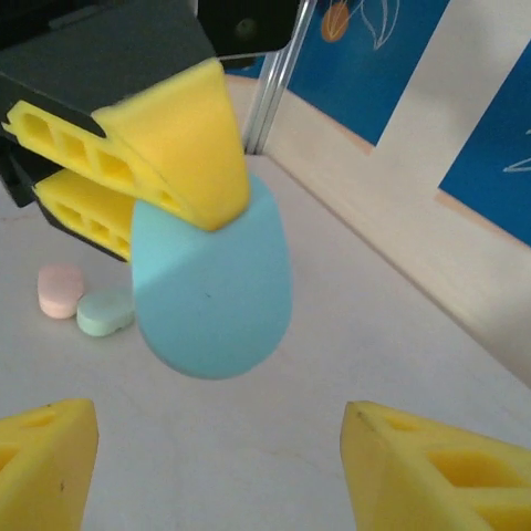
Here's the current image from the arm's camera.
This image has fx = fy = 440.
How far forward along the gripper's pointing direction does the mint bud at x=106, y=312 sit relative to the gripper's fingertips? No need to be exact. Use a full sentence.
Looking down the gripper's axis, the fingertips are behind the mint bud at x=106, y=312 by 26 centimetres.

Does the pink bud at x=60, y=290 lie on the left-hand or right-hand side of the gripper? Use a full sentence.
Measured against the claw, the pink bud at x=60, y=290 lies left.

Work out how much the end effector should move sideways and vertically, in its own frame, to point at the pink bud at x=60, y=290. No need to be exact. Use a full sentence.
The in-plane displacement from the gripper axis to the pink bud at x=60, y=290 amounts to 14 centimetres left and 13 centimetres down.

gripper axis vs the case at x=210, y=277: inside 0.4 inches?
No.

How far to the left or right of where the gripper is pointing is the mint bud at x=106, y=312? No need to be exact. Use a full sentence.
With respect to the gripper tips, the lateral displacement of the mint bud at x=106, y=312 is 10 centimetres left.

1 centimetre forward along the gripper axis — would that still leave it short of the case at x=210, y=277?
Yes.

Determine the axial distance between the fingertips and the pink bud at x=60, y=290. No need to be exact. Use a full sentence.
Ignoring sideways offset, the pink bud at x=60, y=290 is ahead of the fingertips along the approach axis by 27 centimetres.

